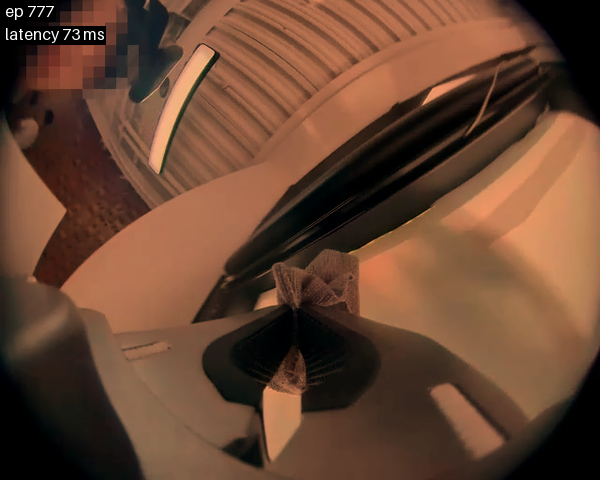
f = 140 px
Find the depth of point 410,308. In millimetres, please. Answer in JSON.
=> {"estimate_mm": 103}
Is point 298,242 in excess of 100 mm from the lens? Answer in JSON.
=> {"estimate": true}
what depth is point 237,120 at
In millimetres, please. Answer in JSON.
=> {"estimate_mm": 1089}
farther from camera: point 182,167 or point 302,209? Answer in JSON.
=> {"estimate": "point 182,167"}
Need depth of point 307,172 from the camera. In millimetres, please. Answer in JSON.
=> {"estimate_mm": 1008}
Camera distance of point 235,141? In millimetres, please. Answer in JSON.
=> {"estimate_mm": 1210}
